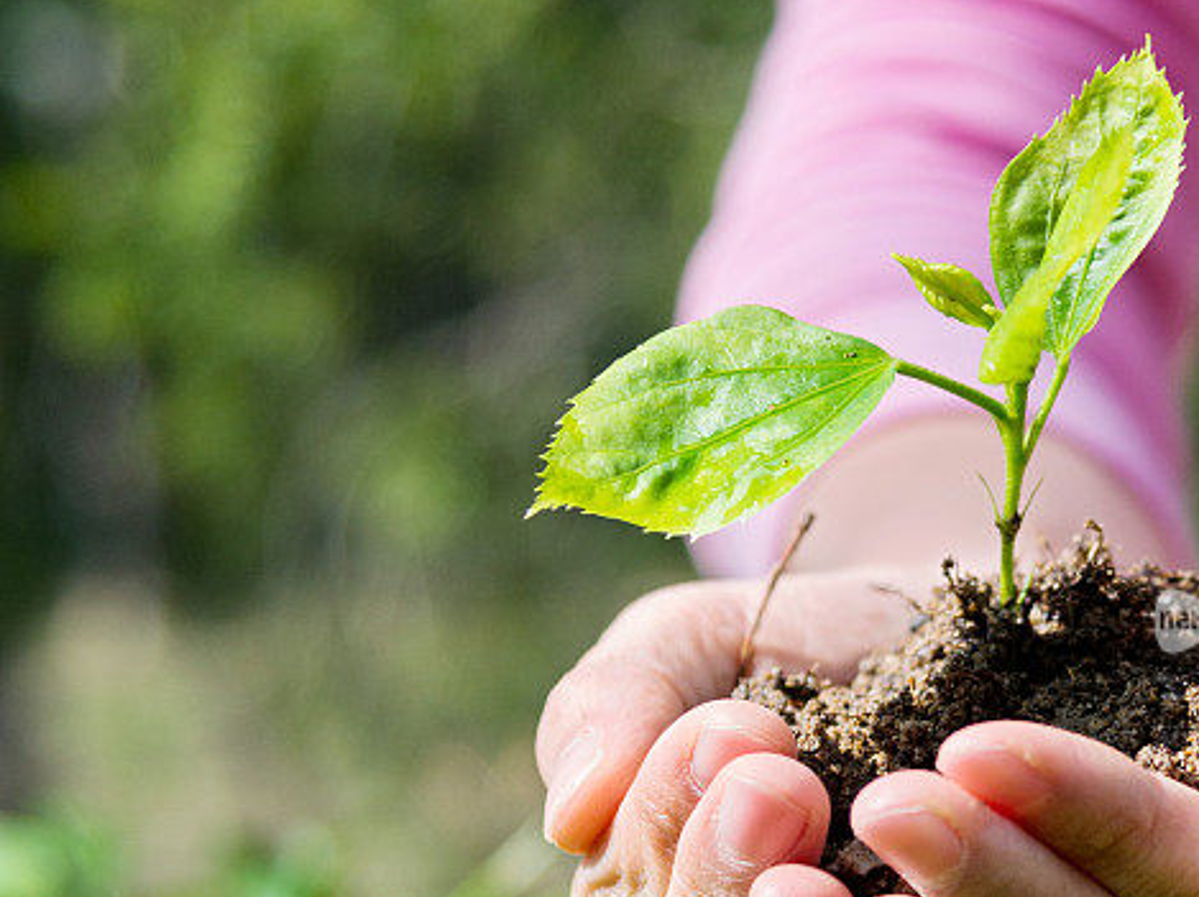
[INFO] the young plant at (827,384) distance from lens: 46.8 cm.
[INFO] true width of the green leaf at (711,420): 3.3 cm.
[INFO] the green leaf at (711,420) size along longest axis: 6.4 cm.
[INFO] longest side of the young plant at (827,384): 12.3 cm.
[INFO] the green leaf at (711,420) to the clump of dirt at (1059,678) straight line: 9.0 cm.
